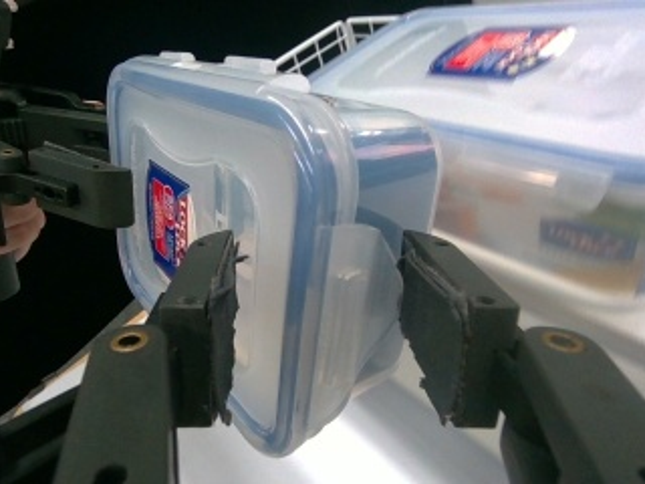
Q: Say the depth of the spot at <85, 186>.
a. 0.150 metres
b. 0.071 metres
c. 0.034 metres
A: a
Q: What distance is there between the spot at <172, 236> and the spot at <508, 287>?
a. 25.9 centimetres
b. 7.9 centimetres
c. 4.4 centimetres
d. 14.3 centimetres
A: d
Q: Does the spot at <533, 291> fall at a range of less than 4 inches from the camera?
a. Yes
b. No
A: b
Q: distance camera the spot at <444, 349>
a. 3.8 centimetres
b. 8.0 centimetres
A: b
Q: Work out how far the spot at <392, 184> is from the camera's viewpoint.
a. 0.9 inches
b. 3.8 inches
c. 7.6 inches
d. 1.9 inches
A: b
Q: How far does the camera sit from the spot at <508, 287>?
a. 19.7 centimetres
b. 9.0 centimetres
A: a
